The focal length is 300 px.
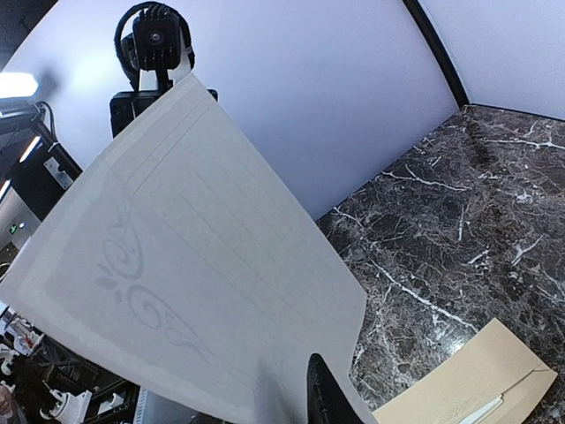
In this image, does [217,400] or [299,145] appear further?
[299,145]

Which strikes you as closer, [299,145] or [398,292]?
[398,292]

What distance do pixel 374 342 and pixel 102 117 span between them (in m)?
0.78

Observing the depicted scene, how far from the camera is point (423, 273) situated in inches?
17.58

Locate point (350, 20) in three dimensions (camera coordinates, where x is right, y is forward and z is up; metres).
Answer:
(0.199, 0.663, 0.499)

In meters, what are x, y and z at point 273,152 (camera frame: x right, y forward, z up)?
(-0.003, 0.759, 0.153)

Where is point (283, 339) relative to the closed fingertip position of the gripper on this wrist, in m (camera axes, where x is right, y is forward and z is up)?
(0.003, 0.012, 0.005)

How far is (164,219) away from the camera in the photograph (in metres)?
0.09

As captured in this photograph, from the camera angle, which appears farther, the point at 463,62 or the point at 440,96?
the point at 440,96

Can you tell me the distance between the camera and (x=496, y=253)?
1.212ft

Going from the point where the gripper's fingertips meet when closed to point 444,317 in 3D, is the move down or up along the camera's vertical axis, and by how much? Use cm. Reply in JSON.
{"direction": "down", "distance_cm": 9.5}

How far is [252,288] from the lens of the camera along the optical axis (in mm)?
106

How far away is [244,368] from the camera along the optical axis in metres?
0.08

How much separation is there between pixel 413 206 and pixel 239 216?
0.56 metres

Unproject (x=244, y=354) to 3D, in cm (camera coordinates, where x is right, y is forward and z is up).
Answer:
(-0.9, 8.6, -4.4)

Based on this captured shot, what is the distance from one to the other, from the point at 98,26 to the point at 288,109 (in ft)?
1.80

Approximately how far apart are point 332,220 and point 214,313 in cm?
68.3

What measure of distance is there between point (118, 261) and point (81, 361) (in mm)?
3746

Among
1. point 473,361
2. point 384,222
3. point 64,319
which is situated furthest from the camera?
point 384,222

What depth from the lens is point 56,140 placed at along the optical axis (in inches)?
25.78

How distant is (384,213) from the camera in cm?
63.3

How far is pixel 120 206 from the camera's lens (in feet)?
0.24

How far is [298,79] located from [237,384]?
73.5 centimetres

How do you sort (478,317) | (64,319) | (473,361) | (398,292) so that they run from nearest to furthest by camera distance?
(64,319), (473,361), (478,317), (398,292)

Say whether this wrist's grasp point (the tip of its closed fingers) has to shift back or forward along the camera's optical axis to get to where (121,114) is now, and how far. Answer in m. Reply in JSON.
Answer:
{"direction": "forward", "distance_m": 0.146}

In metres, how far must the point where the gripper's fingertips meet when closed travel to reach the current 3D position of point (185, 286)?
0.04

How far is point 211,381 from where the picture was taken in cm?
7.0
